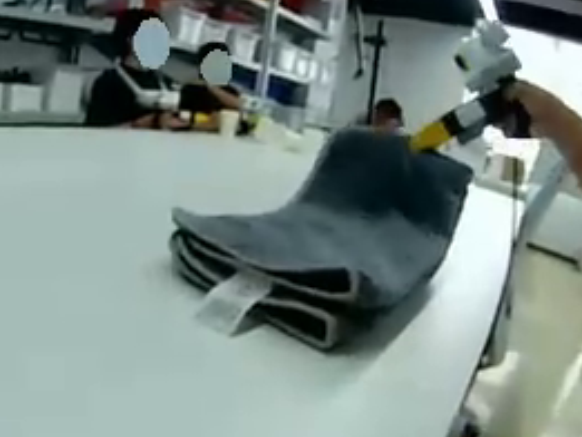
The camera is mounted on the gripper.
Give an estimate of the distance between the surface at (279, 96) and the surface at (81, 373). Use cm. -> approximately 502.9 cm
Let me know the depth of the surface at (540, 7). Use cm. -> approximately 492.7 cm
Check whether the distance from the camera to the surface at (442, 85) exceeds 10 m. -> no
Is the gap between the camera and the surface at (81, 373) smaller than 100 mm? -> no
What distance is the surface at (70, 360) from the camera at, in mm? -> approximately 194 mm
